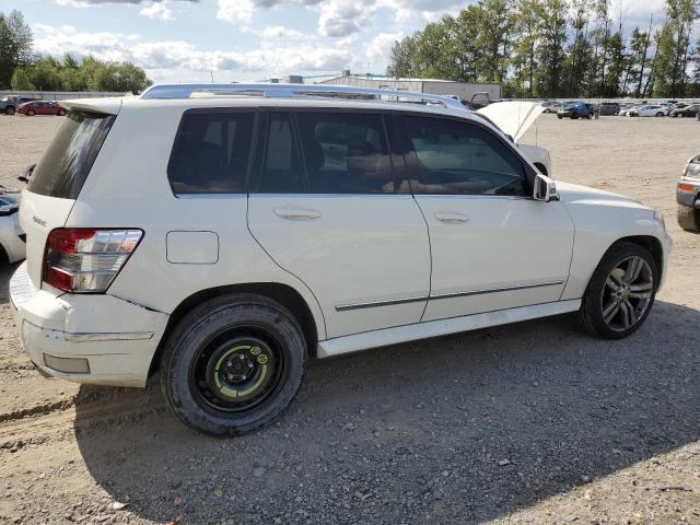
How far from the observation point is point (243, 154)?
329cm

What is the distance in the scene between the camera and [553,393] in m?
3.90

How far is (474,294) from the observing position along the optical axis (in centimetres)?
392

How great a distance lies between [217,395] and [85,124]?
1.61 meters

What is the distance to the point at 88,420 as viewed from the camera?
11.6 ft

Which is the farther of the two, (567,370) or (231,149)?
(567,370)

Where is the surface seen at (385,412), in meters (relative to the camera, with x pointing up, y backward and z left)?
(-0.92, -3.66, -0.22)

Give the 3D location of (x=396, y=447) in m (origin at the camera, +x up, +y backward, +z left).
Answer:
(-1.01, -3.29, -0.25)

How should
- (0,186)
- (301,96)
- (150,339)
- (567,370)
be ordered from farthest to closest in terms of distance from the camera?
(0,186) → (567,370) → (301,96) → (150,339)

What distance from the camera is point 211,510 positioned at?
9.18 ft

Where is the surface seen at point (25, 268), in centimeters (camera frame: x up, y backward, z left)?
(-3, -340, 183)

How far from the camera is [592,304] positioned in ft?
14.9

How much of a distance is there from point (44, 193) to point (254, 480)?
1847 mm

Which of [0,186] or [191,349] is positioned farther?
[0,186]

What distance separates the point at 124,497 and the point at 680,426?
308 cm

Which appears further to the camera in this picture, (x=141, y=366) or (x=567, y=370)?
(x=567, y=370)

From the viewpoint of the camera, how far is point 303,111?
3.46 m

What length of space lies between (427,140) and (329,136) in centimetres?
69

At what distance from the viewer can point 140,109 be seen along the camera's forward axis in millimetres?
3084

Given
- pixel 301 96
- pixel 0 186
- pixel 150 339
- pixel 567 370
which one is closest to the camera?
pixel 150 339

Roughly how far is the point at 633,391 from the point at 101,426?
3318 millimetres

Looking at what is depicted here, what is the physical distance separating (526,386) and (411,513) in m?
1.54

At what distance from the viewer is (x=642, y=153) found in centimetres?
2125
